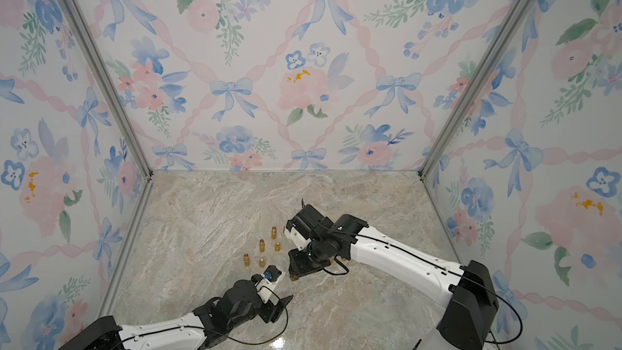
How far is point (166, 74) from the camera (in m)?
0.94
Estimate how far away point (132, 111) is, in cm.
103.9
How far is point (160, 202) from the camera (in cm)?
113.9
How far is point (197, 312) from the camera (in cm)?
62.8
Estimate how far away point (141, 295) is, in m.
0.90
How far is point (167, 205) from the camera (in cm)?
112.3
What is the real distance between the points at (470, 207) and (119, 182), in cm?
124.8
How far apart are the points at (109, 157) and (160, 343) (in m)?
0.72
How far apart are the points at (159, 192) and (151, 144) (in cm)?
19.3
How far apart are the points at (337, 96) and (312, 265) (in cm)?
61.8
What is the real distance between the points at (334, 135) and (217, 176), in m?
0.51
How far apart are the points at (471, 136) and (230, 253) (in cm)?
91.2
